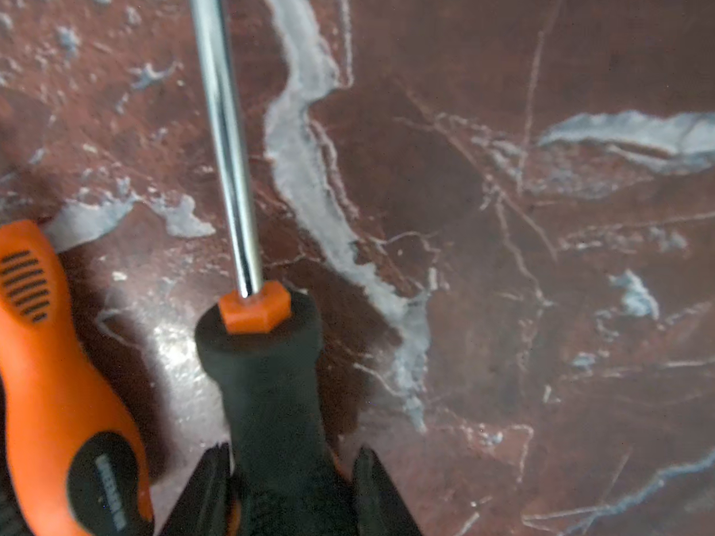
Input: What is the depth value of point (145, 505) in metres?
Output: 0.092 m
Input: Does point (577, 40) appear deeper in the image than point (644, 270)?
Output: No
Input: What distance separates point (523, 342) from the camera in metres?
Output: 0.106 m
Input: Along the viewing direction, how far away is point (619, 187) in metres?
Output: 0.095 m
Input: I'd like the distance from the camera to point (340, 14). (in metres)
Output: 0.073 m
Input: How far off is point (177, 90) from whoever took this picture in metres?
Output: 0.072 m
